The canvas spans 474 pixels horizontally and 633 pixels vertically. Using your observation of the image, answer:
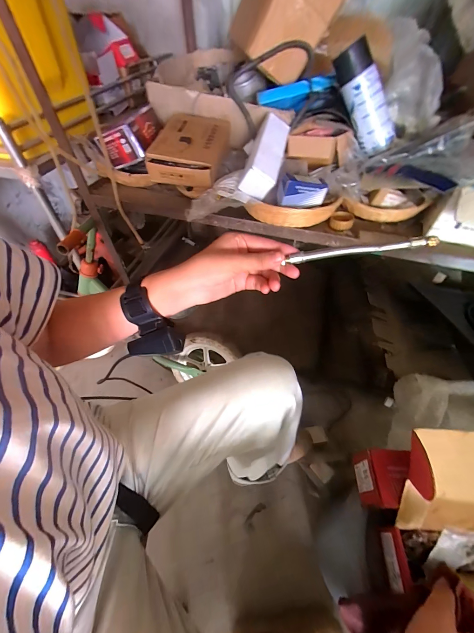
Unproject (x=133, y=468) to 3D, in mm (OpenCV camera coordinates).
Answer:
(-151, 222, 383)

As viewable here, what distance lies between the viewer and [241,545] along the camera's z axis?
26.76 inches

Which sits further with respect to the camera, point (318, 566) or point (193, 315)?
point (193, 315)

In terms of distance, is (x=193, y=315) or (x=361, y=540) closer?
(x=361, y=540)

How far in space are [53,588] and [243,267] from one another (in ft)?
0.944

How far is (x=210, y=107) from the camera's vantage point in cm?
61.0

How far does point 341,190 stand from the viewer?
1.760 feet

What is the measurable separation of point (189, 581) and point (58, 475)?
2.241 feet

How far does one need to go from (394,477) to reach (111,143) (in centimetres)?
79.3

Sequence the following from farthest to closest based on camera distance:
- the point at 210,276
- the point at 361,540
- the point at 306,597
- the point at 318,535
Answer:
the point at 318,535
the point at 306,597
the point at 361,540
the point at 210,276

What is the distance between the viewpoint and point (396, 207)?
52.2cm

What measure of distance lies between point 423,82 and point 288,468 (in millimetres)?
990

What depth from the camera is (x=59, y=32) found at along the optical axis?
0.650m

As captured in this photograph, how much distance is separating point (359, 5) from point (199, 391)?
4.060 feet

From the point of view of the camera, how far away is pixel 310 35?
1.829 ft

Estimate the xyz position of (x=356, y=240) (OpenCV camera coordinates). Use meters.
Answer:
(0.231, -0.146, 0.504)

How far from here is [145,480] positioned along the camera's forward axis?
38.4 centimetres

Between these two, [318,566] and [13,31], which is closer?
[13,31]

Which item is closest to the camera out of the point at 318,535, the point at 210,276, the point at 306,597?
the point at 210,276

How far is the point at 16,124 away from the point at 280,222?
24.31 inches

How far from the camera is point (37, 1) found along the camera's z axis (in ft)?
1.926

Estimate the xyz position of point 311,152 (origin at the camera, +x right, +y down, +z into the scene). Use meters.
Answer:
(0.164, -0.359, 0.572)

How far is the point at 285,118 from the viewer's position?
1.894 ft
